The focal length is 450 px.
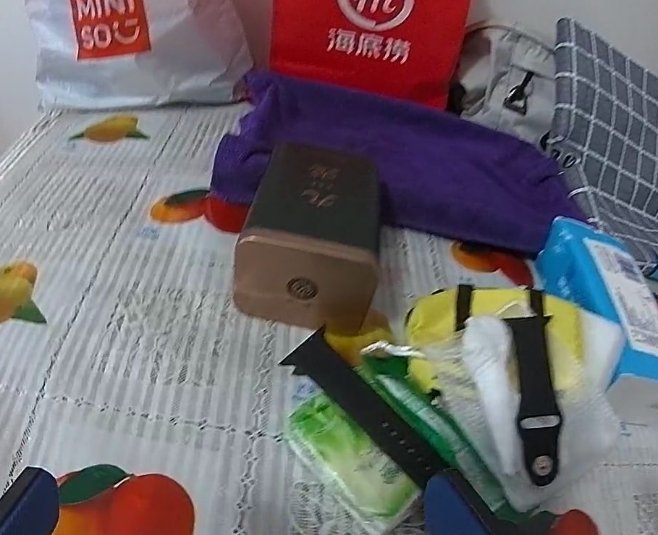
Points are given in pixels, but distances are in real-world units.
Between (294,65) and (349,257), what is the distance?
0.37m

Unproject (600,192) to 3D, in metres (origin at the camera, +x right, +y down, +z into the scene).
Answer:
(0.361, -0.112, 0.505)

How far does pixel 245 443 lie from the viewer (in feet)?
0.69

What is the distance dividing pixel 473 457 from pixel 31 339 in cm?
26.2

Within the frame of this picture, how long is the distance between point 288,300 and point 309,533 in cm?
13.1

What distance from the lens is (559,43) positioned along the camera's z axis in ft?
1.51

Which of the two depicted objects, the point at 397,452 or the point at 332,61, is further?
the point at 332,61

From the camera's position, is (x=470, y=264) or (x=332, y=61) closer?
(x=470, y=264)

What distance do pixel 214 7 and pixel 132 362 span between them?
0.38m

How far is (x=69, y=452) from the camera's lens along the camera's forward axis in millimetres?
183

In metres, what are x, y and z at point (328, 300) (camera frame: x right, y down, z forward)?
(0.000, 0.019, 0.258)

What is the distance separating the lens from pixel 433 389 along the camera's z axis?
0.23 meters

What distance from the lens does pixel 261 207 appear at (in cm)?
25.5

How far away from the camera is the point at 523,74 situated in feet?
1.69

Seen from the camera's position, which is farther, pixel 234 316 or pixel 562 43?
pixel 562 43

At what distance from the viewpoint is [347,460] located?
19.5 cm

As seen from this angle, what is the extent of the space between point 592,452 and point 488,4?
614mm

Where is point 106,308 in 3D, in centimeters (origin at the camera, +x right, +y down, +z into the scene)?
(-13.9, 2.3, 25.5)

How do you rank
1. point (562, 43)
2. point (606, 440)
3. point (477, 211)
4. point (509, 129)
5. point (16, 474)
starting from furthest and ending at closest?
point (509, 129), point (562, 43), point (477, 211), point (606, 440), point (16, 474)

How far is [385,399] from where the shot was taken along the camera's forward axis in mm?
218

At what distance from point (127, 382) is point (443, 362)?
0.17 meters

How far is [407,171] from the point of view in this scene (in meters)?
0.44

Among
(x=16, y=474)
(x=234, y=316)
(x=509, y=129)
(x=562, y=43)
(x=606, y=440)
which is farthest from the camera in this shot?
(x=509, y=129)
